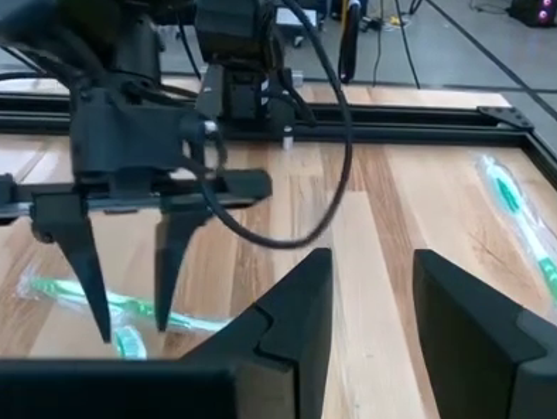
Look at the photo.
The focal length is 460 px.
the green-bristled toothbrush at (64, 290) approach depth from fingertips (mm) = 206
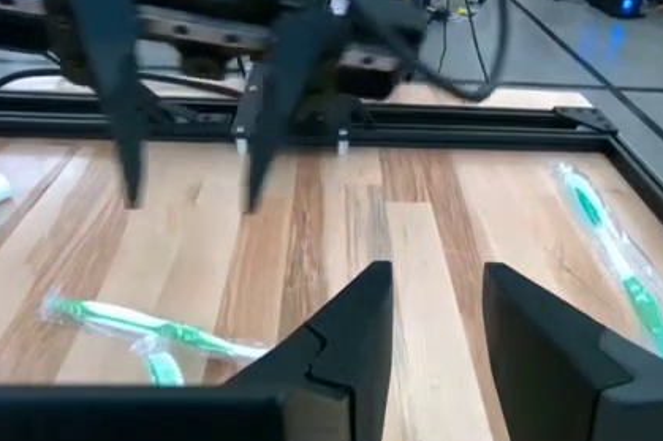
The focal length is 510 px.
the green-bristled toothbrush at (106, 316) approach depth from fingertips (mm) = 203
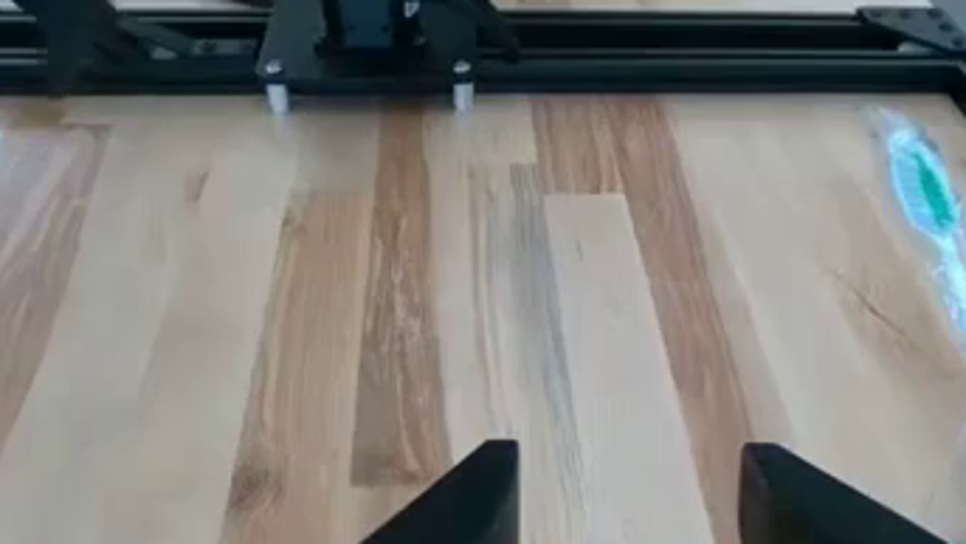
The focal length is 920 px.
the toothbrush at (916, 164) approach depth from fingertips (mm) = 155
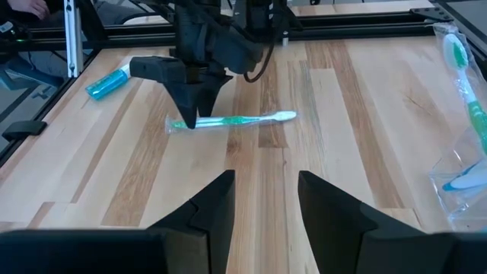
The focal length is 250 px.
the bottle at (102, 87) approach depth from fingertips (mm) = 338
